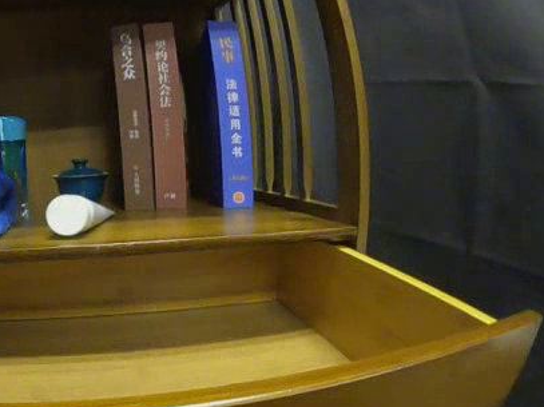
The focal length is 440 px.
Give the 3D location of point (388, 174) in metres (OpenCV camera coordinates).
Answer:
(0.277, -0.081, 0.994)

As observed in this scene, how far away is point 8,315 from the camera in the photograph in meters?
0.374

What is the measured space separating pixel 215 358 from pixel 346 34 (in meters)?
0.364

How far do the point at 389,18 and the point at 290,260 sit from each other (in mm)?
803

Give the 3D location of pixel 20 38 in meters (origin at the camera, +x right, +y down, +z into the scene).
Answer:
(-0.350, -0.313, 0.556)

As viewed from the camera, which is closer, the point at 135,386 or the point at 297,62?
the point at 135,386

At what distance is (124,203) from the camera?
1.792ft

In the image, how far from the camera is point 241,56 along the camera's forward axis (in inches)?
20.55

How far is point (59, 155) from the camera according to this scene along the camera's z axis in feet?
1.962

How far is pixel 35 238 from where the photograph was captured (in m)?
0.329

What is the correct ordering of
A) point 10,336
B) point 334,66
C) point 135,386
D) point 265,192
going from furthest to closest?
point 265,192 → point 334,66 → point 10,336 → point 135,386

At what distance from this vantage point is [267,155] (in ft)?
1.907

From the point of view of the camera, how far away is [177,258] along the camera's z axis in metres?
0.441

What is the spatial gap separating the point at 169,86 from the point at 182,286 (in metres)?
0.272

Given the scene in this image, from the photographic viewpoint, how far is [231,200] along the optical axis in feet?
1.756

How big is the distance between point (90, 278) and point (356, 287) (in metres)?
0.261

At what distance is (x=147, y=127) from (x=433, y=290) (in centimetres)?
37.2

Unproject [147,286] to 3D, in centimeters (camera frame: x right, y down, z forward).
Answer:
(-12.7, 9.9, 43.3)

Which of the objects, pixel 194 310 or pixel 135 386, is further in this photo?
pixel 194 310

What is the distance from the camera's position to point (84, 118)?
0.610 m

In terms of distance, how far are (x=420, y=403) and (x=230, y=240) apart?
219 mm

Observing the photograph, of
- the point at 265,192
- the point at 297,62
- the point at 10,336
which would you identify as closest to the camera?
the point at 10,336

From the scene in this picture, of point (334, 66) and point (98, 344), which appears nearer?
point (98, 344)
